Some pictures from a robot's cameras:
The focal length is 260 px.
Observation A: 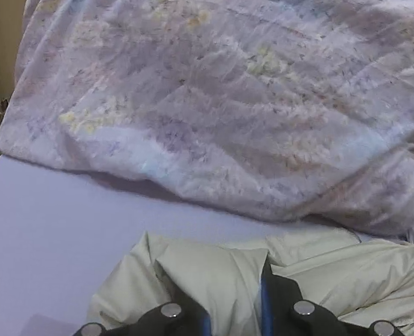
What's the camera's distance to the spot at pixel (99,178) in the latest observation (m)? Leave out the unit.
0.283
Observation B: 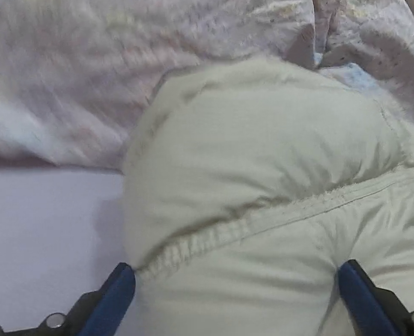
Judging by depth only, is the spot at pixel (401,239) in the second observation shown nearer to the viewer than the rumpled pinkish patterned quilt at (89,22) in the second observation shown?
Yes.
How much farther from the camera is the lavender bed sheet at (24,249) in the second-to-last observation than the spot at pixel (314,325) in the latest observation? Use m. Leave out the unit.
0.116
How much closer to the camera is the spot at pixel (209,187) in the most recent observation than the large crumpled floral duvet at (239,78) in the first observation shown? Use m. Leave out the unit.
0.101
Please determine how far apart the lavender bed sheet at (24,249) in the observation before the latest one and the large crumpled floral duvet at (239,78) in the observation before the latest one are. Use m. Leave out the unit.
0.258
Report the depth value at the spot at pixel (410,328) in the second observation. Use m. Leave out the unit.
0.051
